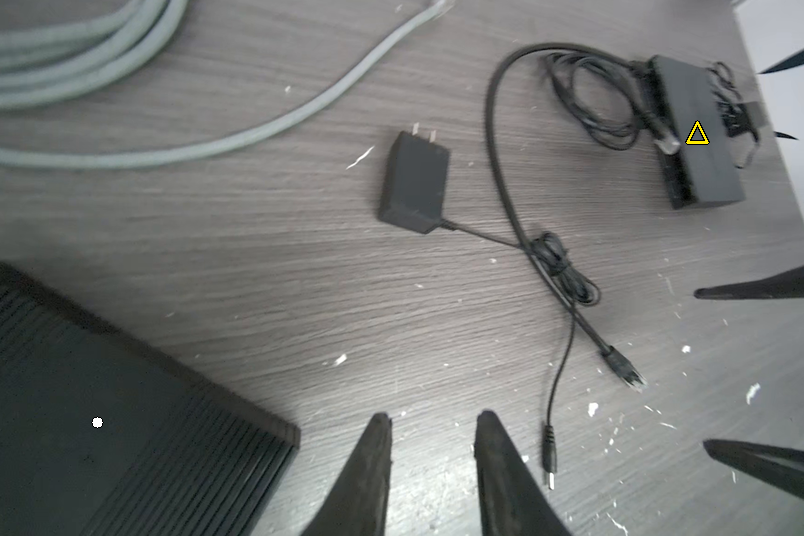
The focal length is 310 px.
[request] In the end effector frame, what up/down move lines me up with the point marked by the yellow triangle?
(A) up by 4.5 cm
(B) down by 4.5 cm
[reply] A
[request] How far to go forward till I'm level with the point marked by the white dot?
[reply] 1.5 cm
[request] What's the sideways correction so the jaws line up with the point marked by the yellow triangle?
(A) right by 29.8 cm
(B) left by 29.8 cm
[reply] A
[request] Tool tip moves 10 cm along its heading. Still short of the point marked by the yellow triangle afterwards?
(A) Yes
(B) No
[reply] A
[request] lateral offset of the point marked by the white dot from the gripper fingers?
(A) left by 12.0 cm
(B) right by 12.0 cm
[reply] A
